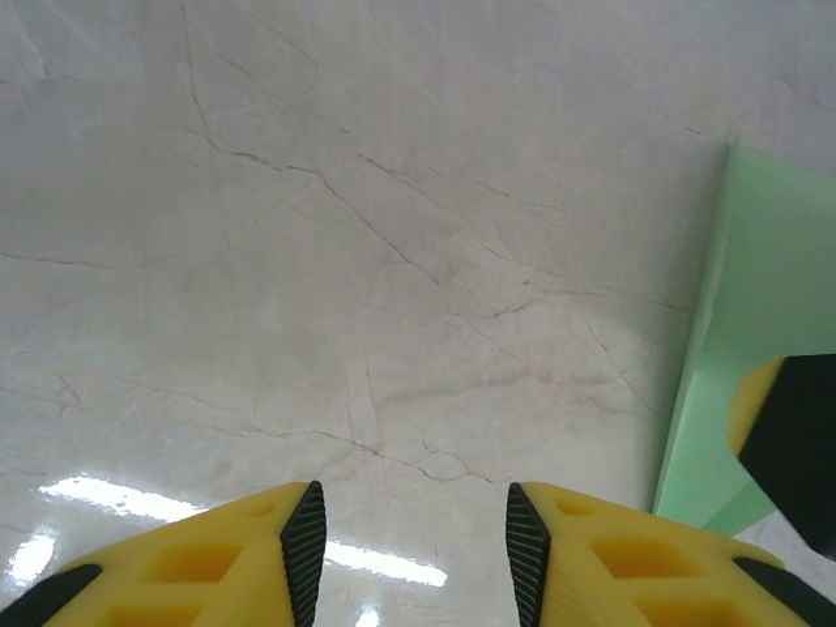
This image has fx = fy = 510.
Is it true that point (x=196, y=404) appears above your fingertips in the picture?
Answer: yes
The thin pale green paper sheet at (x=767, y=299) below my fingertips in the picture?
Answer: no
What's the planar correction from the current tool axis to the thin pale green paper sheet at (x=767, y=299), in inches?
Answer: 7.0 right, 1.3 down
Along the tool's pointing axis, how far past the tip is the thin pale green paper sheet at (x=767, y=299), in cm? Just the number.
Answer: 16.4
